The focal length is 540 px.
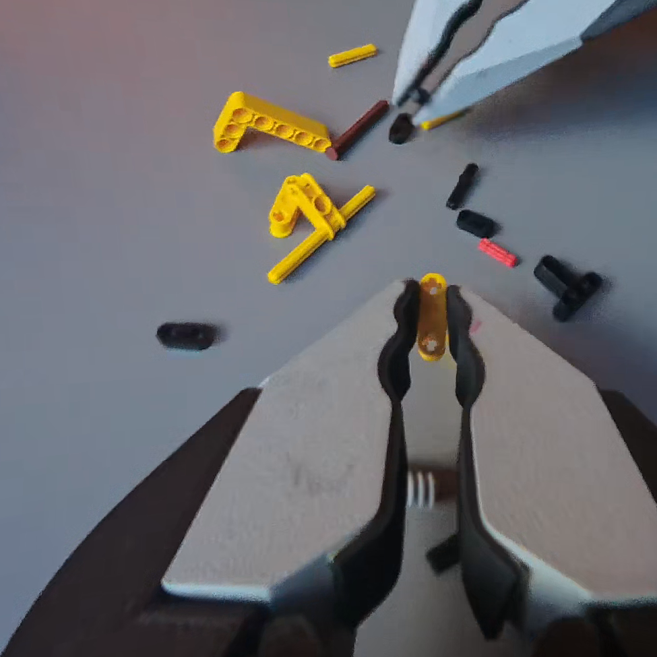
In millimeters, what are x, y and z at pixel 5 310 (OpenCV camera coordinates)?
(-93, -5, 188)

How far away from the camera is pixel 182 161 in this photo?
0.22 metres

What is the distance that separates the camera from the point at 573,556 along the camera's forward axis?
6.2cm

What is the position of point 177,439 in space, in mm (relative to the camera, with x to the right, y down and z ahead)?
(-41, 33, 170)

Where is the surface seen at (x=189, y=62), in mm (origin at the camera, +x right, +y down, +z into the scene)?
(-52, -109, 242)

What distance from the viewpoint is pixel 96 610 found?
6.8 cm

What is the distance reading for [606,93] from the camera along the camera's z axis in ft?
0.83

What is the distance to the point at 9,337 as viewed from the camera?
184mm

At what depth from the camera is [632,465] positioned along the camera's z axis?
0.237 feet

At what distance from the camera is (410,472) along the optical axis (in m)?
0.17

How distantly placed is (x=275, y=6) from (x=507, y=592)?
0.27 m

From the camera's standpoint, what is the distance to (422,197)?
216mm

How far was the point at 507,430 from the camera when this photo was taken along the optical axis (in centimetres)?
8.2

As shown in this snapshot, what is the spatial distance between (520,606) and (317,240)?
0.490 feet
